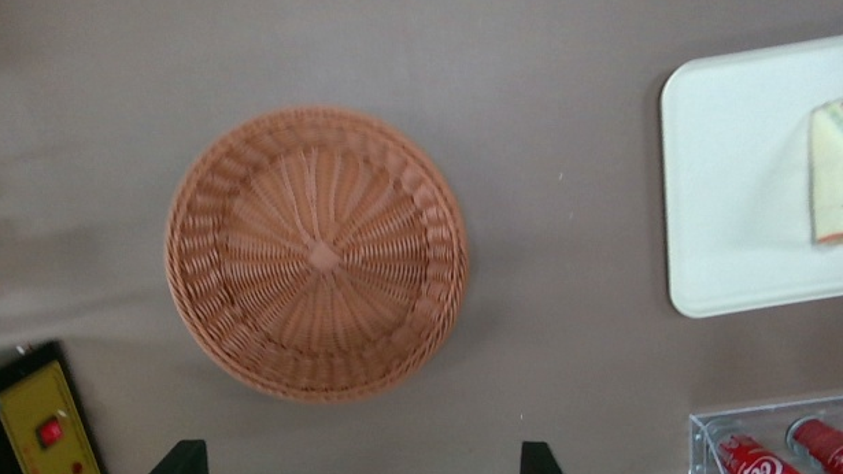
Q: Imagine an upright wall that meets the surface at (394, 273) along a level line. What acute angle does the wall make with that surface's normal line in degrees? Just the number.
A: 1
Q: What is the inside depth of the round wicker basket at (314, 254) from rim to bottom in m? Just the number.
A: 0.041
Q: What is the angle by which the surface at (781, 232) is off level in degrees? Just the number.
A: 0
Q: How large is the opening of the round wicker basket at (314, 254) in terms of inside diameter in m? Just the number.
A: 0.274
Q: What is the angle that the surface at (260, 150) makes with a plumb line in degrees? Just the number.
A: 37
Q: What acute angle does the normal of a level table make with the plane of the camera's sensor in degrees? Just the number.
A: 81
